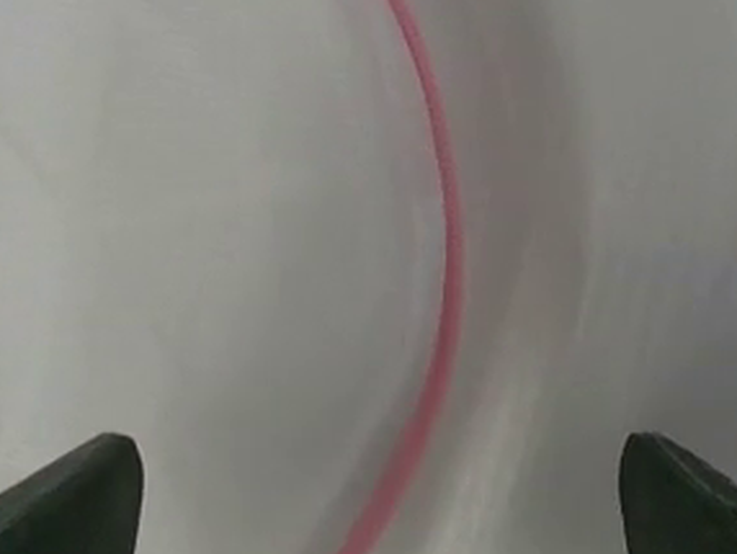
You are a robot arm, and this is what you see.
Of the spot at [454, 194] and the spot at [24, 251], the shallower in depth is the spot at [454, 194].
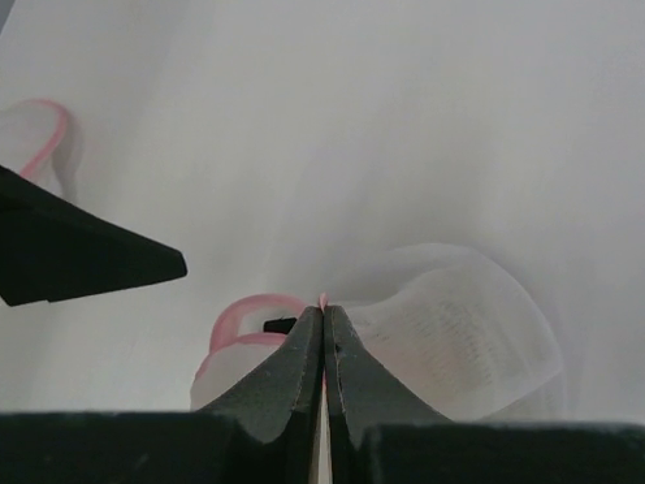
Of the spot at [12, 350] and the spot at [464, 354], the shallower in depth is the spot at [464, 354].
